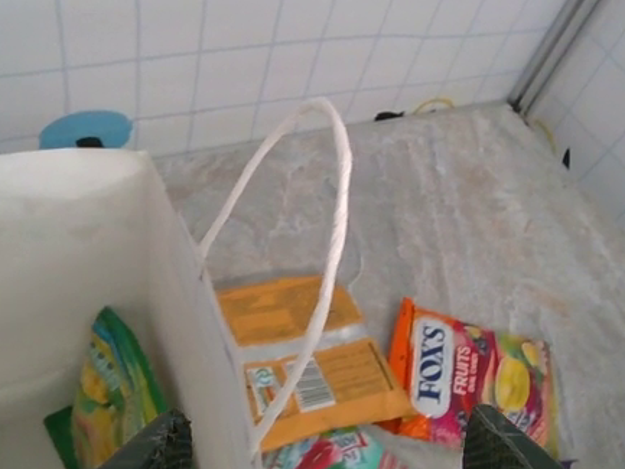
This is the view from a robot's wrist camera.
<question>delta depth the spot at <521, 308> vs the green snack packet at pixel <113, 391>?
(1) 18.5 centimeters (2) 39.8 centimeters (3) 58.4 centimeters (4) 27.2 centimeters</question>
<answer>4</answer>
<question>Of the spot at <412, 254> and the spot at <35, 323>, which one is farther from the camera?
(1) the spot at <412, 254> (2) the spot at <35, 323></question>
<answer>1</answer>
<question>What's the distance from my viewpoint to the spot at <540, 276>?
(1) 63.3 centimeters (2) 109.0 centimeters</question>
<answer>1</answer>
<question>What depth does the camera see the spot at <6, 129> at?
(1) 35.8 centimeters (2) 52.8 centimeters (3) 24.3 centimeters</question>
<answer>2</answer>
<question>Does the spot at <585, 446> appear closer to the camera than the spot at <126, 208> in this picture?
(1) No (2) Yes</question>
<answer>1</answer>
